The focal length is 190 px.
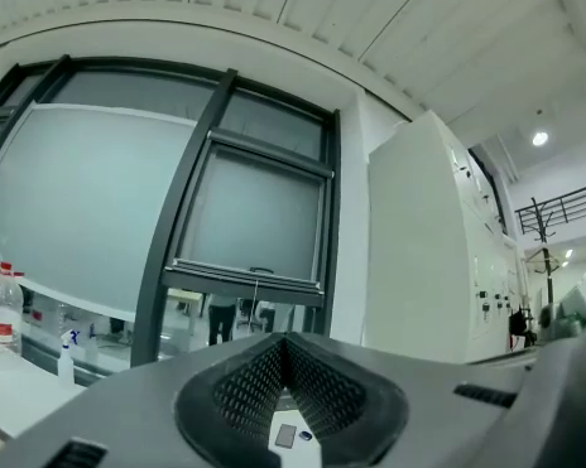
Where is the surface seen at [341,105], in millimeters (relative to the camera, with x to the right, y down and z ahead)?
(416, -1087, 1435)

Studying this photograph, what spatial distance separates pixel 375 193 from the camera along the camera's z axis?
88.5 centimetres

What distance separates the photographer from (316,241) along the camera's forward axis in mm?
1189

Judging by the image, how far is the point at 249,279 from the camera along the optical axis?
0.913 m

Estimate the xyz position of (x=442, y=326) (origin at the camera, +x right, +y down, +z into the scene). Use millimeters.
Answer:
(442, 262, 446)

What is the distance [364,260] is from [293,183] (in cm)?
68.1

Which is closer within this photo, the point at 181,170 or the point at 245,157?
the point at 181,170

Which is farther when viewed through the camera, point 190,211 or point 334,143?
point 334,143

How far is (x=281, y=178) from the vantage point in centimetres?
121.2

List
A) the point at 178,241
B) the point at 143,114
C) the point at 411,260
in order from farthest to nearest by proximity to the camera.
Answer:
the point at 143,114, the point at 178,241, the point at 411,260

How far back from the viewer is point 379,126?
1.254 meters

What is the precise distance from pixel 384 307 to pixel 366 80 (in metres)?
1.711

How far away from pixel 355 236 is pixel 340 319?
0.431 metres

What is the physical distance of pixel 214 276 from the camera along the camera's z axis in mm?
842

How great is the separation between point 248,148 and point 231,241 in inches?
21.89

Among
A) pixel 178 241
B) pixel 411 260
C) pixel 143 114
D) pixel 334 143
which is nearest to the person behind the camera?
pixel 411 260

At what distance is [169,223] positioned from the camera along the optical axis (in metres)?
0.776

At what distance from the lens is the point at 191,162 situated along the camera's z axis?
0.883 m

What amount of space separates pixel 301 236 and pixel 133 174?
40.78 inches

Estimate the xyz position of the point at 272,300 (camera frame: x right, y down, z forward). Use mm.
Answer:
(-105, 343, 934)

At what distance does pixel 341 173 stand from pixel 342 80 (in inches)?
31.39

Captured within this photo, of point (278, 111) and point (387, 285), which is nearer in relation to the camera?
point (387, 285)

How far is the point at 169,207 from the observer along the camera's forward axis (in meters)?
0.791
